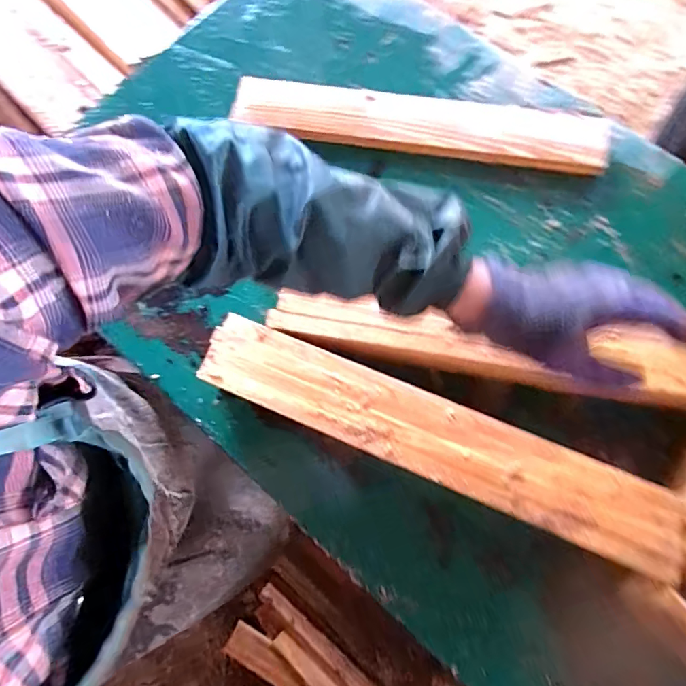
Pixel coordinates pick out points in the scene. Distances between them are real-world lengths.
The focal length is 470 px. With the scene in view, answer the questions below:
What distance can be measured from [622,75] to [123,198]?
1.975 meters

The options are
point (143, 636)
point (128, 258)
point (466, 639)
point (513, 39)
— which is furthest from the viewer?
point (513, 39)

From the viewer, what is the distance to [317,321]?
1.630ft

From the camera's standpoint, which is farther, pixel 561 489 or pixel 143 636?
pixel 143 636

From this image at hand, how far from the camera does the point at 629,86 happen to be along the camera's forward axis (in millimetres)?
1615

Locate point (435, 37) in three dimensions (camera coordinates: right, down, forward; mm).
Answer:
(136, -449, 681)

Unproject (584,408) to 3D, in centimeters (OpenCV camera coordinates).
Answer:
(30.0, 8.2, 57.5)

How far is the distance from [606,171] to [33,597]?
0.706 m

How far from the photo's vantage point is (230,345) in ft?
1.622

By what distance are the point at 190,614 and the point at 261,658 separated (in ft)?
2.349

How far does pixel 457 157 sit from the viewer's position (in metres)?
0.618

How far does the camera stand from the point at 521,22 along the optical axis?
1674mm

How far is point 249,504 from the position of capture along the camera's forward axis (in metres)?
0.766

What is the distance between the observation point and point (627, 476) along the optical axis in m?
0.437

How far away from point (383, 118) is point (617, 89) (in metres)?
1.458

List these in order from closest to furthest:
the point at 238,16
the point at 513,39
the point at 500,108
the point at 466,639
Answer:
the point at 466,639, the point at 500,108, the point at 238,16, the point at 513,39

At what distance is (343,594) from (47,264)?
1170 mm

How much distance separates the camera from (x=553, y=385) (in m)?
0.496

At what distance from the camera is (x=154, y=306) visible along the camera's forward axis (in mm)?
587

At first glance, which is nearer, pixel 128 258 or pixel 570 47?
pixel 128 258

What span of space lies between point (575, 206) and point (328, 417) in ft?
1.378

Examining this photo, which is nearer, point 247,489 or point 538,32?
point 247,489

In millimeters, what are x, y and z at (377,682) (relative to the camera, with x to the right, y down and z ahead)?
(84, 820, 1135)
